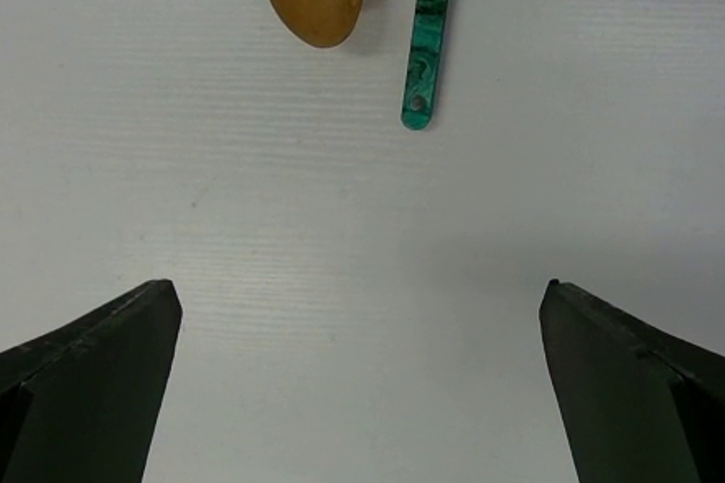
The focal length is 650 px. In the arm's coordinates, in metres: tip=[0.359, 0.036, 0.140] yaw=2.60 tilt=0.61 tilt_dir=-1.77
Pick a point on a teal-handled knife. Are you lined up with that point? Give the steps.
Teal-handled knife: at (432, 42)
Going straight down, the gripper lands at: (433, 165)
Offset right in the image ~ 0.000 m
Offset up in the image ~ 0.051 m
Image right, in the arm's axes = (cos(yaw), sin(yaw)) = (cos(2.60), sin(2.60)) = (-0.857, 0.516)
Image up, in the arm's axes = (-sin(yaw), cos(yaw)) = (-0.516, -0.857)
Move = offset right * image right + offset up * image up = 0.000 * (-0.857, 0.516) + 0.051 * (-0.516, -0.857) = (-0.026, -0.044) m
Goal = tip + move = (0.359, 0.036) + (-0.026, -0.044) = (0.333, -0.008) m
Length of the move = sqrt((-0.026)**2 + (-0.044)**2) = 0.051 m
Lined up (within 0.02 m)? 0.051 >= 0.02, so no
